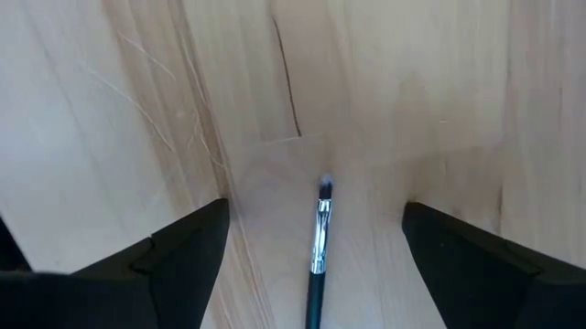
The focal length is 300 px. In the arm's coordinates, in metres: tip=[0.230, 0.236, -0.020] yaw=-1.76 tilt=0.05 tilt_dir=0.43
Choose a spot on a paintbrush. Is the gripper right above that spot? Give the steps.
Paintbrush: at (317, 260)
Where the gripper would land: (320, 212)
Error right in the image ~ -0.001 m
Error up in the image ~ -0.016 m
Image right, in the arm's axes = (cos(yaw), sin(yaw)) = (cos(-1.76), sin(-1.76)) = (-0.188, -0.982)
Image up, in the arm's axes = (-sin(yaw), cos(yaw)) = (0.982, -0.188)
Move = error right * image right + error up * image up = -0.001 * (-0.188, -0.982) + (-0.016) * (0.982, -0.188) = (-0.016, 0.004) m
Target = tip + move = (0.230, 0.236) + (-0.016, 0.004) = (0.214, 0.240) m
Length of the move = sqrt((-0.016)**2 + 0.004**2) = 0.016 m
Lined up (within 0.02 m)? 0.016 < 0.02, so yes
